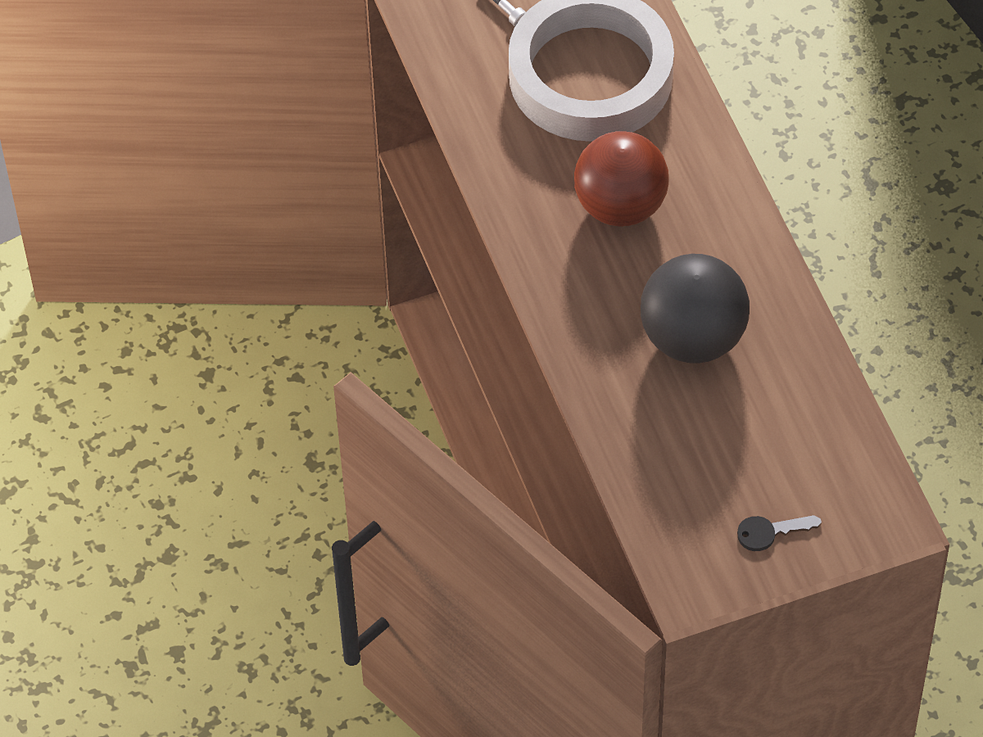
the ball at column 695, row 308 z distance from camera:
2.03 m.
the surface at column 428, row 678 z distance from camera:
2.28 m.
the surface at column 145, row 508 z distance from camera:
2.47 m.
